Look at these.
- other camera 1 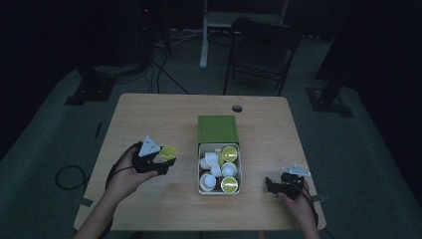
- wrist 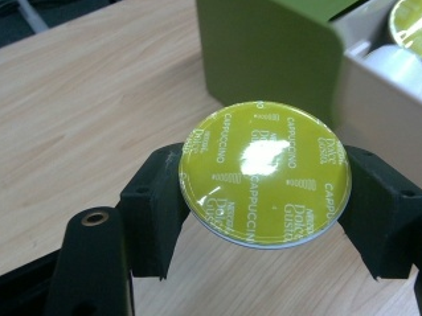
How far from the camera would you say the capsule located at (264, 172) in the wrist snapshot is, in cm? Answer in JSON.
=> {"estimate_cm": 9.2}
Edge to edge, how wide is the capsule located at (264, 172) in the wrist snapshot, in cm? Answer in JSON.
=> {"estimate_cm": 5.5}
